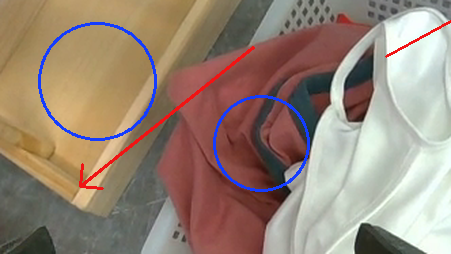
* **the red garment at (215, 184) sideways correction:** right 0.3 inches
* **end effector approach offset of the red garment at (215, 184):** 6.6 inches
